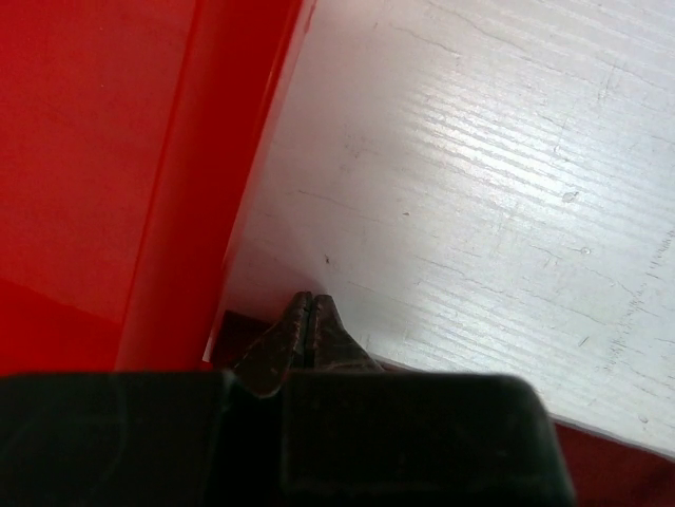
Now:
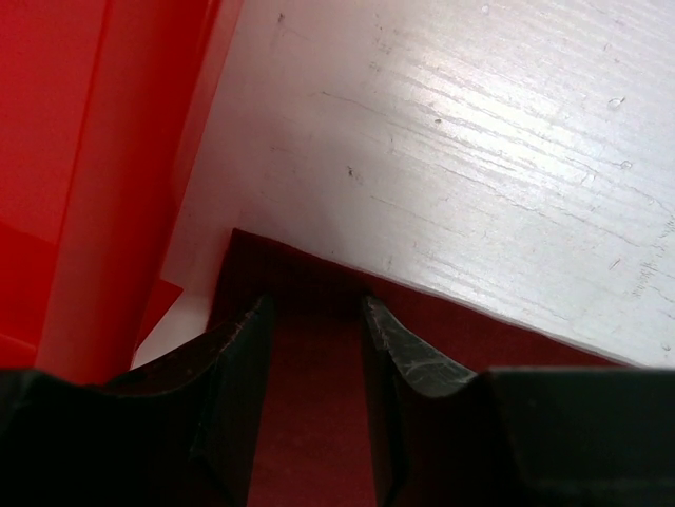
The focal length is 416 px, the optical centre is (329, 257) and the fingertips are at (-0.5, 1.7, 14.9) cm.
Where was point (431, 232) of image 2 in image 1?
[406, 313]
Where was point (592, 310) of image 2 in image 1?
[566, 384]
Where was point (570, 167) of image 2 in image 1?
[532, 253]
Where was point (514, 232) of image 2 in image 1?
[484, 312]
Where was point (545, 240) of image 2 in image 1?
[515, 319]
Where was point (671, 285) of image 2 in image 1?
[641, 360]
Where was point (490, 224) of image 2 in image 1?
[461, 305]
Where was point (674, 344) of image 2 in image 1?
[650, 417]
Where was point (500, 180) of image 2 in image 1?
[467, 265]
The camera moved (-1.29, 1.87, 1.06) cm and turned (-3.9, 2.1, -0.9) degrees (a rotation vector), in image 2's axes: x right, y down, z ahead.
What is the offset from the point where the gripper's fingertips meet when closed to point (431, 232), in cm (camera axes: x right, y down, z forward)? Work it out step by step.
Same point in image 1: (406, 313)
Lens distortion: small
Without the rotation = (406, 313) rotated by (3.9, -2.1, 0.9) degrees = (389, 285)
Disparity in y = 285 - 232 = 53 px
Pixels from centre = 285 - 257 = 28 px
Depth = (focal length * move down - pixels from centre * move ahead) / disparity = (416 * 1.87 - 28 * 1.06) / 53 = (777.92 - 29.68) / 53 = 748.24 / 53 = 14.1 cm
Right of the camera = (x - centre x) * depth / focal length = (431 - 329) * 14.1 / 416 = 3.5 cm
Down from the camera = (y - centre y) * depth / focal length = (232 - 257) * 14.1 / 416 = -0.8 cm
From the fingertips = (right, down, depth) - fingertips = (3.5, -0.8, 14.1) - (-0.5, 1.7, 14.9) = (4.0, -2.5, -0.8) cm
Would the fingertips close on that exact spot? no
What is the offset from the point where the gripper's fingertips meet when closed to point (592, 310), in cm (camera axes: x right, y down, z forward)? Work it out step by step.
Same point in image 1: (566, 384)
Lens distortion: small
Without the rotation = (566, 384) rotated by (3.9, -2.1, 0.9) degrees = (540, 355)
Disparity in x = 540 - 592 = -52 px
Pixels from centre = 540 - 329 = 211 px
Depth = (focal length * move right - pixels from centre * move ahead) / disparity = (416 * (-1.29) - 211 * 1.06) / (-52) = (-536.64 - 223.66) / (-52) = -760.3 / (-52) = 14.6 cm
Right of the camera ≈ 9.4 cm
Down from the camera ≈ 1.9 cm
From the fingertips = (right, down, depth) - fingertips = (9.4, 1.9, 14.6) - (-0.5, 1.7, 14.9) = (9.9, 0.2, -0.3) cm
Would the fingertips close on that exact spot? no
